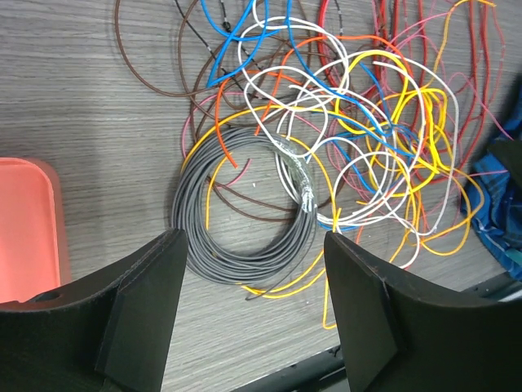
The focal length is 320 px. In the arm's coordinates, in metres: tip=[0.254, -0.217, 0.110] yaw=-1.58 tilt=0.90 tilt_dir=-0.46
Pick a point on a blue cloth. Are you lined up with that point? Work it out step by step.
Blue cloth: pixel (497, 222)
Where the gripper would land if lowered vertically: (195, 213)
Offset right in the picture ≈ 0.400 m
Offset up in the picture ≈ -0.039 m
Picture right, in the arm's axes = (cos(yaw), sin(yaw)) = (cos(-1.58), sin(-1.58)) = (-0.009, -1.000)
Picture up, in the arm's axes = (-sin(yaw), cos(yaw)) = (1.000, -0.009)
Move = offset right · picture right + offset up · picture up = 0.400 · (-0.009, -1.000) + (-0.039) · (1.000, -0.009) = (-0.043, -0.400) m
Target = tip + move = (0.254, -0.217) + (-0.043, -0.400) = (0.211, -0.617) m
Distance to move = √((-0.043)² + (-0.400)²) = 0.402 m
Lined up (within 0.02 m)? 0.402 ≥ 0.02, so no
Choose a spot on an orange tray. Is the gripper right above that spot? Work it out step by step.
Orange tray: pixel (35, 267)
Where the gripper would land if lowered vertically: (195, 213)
Offset right in the picture ≈ -0.097 m
Offset up in the picture ≈ -0.026 m
Picture right, in the arm's axes = (cos(yaw), sin(yaw)) = (cos(-1.58), sin(-1.58)) = (-0.009, -1.000)
Picture up, in the arm's axes = (-sin(yaw), cos(yaw)) = (1.000, -0.009)
Move = offset right · picture right + offset up · picture up = -0.097 · (-0.009, -1.000) + (-0.026) · (1.000, -0.009) = (-0.025, 0.097) m
Target = tip + move = (0.254, -0.217) + (-0.025, 0.097) = (0.229, -0.120) m
Distance to move = √((-0.025)² + 0.097²) = 0.100 m
Lined up (within 0.02 m)? 0.100 ≥ 0.02, so no
